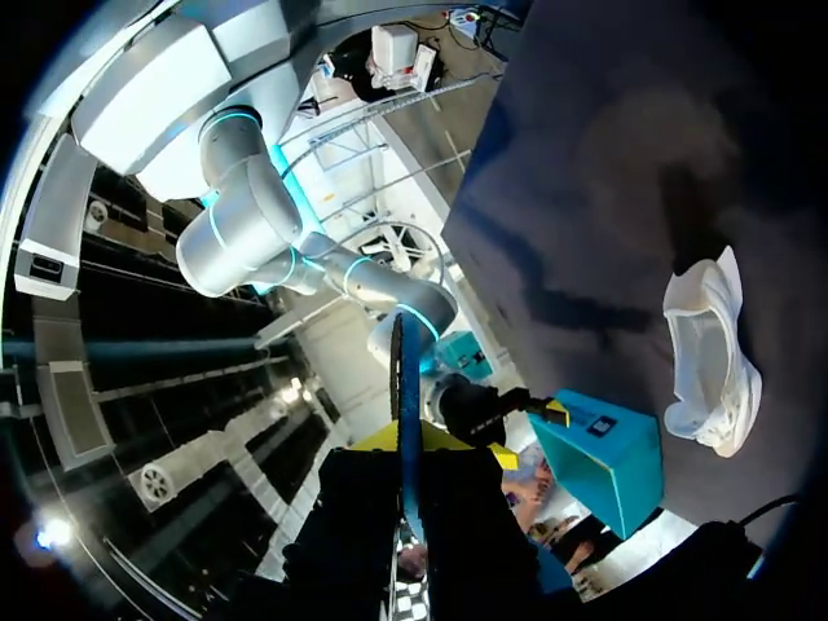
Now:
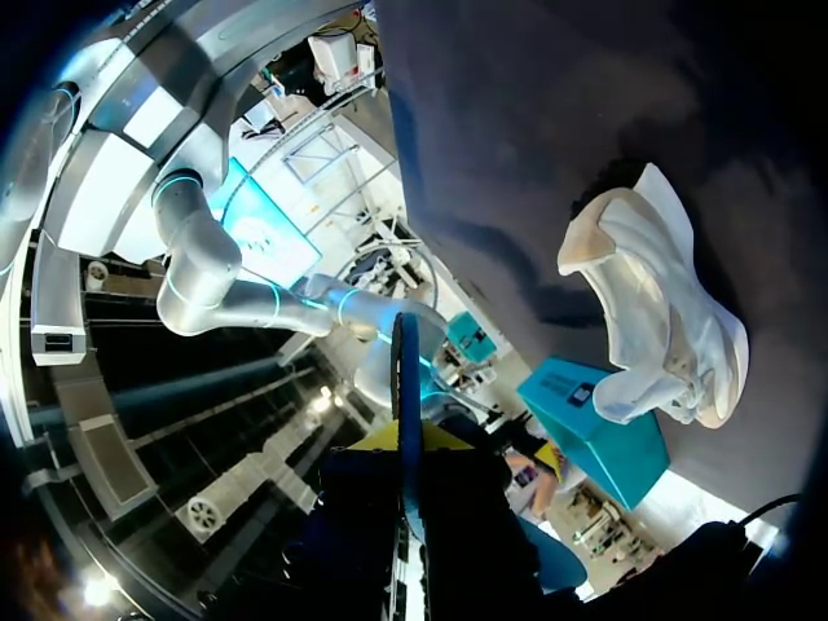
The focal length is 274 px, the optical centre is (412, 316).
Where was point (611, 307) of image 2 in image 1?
[679, 349]
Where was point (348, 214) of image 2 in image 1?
[358, 211]
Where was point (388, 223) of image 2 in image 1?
[397, 228]
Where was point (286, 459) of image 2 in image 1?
[246, 443]
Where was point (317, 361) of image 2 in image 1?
[292, 351]
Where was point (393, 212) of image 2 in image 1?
[404, 219]
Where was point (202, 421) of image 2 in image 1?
[170, 387]
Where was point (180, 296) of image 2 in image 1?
[219, 240]
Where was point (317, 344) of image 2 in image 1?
[296, 334]
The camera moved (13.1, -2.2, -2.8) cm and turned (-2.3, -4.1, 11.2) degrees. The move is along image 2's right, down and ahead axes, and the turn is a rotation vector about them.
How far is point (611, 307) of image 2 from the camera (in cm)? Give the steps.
In image 1: (679, 349)
Lens distortion: too large to triangulate
Depth by eye ≈ 19.6 cm
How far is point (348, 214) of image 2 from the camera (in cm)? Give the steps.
In image 1: (358, 211)
Lens distortion: too large to triangulate
Depth by eye ≈ 458.5 cm
